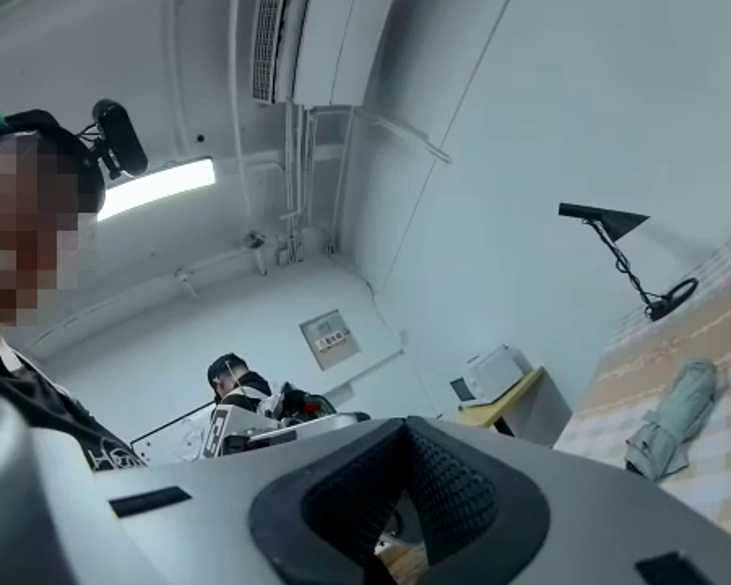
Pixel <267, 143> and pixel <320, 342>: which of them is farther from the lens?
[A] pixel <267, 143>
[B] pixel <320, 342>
B
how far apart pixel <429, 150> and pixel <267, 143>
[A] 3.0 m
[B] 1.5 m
B
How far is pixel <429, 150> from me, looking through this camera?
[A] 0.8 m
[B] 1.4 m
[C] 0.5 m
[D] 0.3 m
B
